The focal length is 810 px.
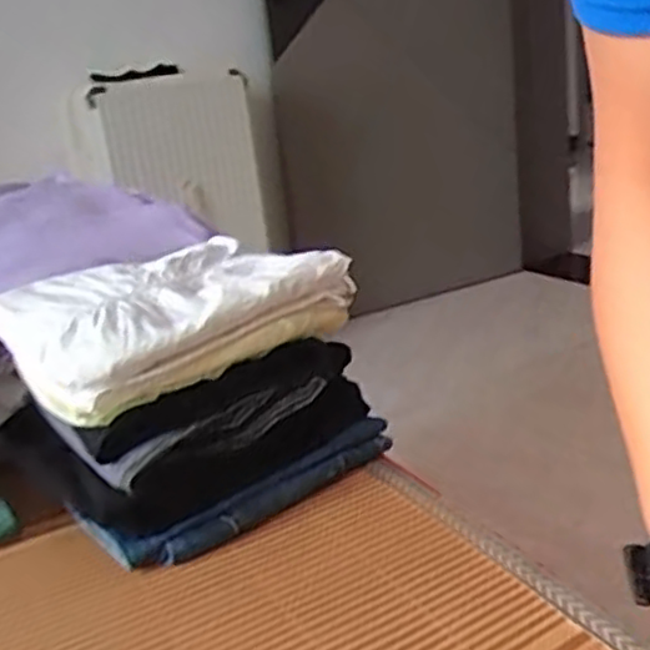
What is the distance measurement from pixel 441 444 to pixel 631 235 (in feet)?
5.923

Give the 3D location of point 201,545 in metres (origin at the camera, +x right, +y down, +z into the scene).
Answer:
(-0.106, 0.189, 0.699)

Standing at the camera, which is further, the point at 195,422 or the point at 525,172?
the point at 525,172

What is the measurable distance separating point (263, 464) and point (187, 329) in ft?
0.483

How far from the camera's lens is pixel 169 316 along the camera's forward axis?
0.691m

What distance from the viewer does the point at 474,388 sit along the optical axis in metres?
2.193

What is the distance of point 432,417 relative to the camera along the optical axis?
2107 mm

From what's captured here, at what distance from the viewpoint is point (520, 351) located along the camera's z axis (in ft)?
7.535

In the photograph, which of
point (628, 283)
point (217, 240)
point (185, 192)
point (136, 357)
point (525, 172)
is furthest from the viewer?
point (525, 172)

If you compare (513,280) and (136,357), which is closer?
(136,357)

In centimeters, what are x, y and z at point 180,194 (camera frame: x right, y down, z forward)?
(-33.5, -30.3, 188.3)

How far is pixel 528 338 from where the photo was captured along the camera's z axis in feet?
7.636

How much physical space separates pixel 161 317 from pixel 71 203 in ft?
1.302

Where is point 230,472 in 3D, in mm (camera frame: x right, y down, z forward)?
(-84, 130, 719)

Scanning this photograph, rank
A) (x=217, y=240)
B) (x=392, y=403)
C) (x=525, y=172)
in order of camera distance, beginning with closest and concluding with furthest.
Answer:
(x=217, y=240) < (x=392, y=403) < (x=525, y=172)

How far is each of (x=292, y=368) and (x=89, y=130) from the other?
1.147 meters

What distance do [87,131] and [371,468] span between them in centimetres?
118.5

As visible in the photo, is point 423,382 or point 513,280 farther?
point 513,280

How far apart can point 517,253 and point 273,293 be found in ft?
6.674

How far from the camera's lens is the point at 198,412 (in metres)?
0.701

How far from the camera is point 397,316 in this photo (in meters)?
2.353

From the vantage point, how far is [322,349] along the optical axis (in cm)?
76.1

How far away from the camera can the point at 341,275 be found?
75.8cm
